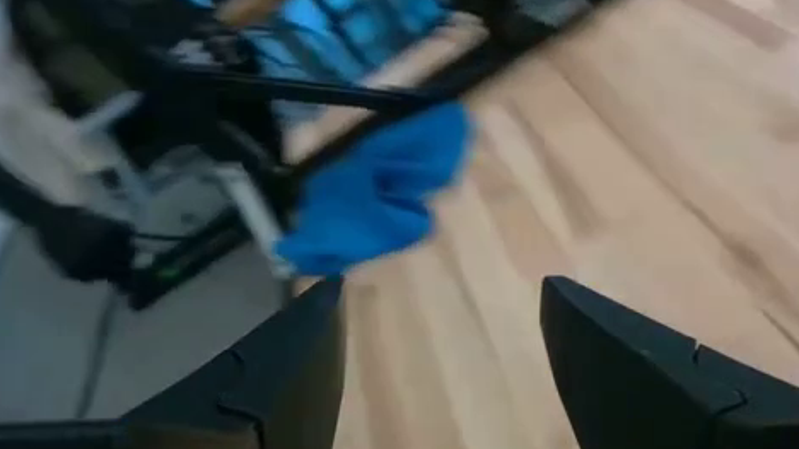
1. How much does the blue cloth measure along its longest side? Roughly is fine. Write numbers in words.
Twenty-four centimetres
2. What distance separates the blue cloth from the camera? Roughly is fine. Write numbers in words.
Sixty-two centimetres
